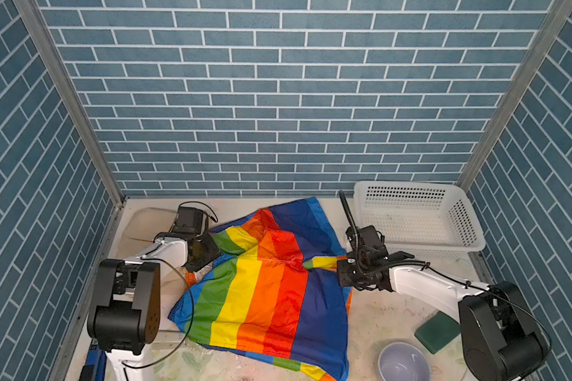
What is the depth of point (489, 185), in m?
1.11
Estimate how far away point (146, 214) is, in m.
1.13
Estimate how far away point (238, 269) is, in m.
0.97
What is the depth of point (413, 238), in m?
1.14
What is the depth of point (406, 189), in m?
1.15
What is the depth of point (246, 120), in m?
1.05
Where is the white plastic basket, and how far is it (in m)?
(427, 218), 1.194 m
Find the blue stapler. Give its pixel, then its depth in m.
(91, 377), 0.800 m
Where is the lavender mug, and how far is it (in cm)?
(404, 368), 86.1 cm
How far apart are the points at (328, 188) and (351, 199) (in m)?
0.17
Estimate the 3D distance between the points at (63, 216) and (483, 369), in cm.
100.6
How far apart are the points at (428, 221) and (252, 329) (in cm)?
69.7
